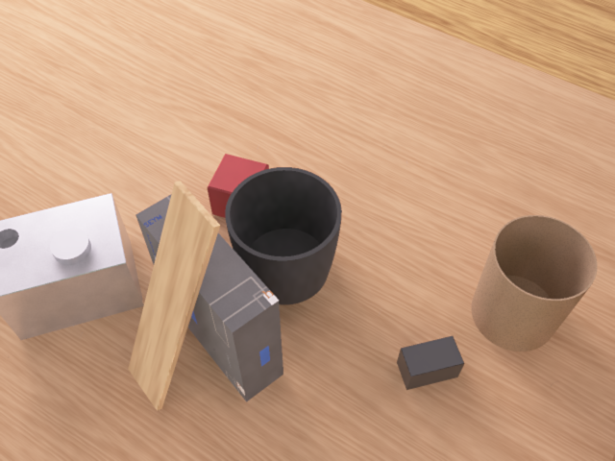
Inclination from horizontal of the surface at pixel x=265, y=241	0°
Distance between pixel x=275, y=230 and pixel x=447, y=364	0.183 m
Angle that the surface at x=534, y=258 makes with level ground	89°
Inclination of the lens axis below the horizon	55°
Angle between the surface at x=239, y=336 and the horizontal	90°
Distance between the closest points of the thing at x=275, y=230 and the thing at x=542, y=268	0.109 m
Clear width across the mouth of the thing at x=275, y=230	0.080 m
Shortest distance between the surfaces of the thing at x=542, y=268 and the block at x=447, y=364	0.032 m
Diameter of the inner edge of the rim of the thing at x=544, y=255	0.069 m
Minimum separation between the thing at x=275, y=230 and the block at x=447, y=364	0.081 m
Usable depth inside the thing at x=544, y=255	0.080 m
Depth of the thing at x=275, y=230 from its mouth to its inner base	0.070 m
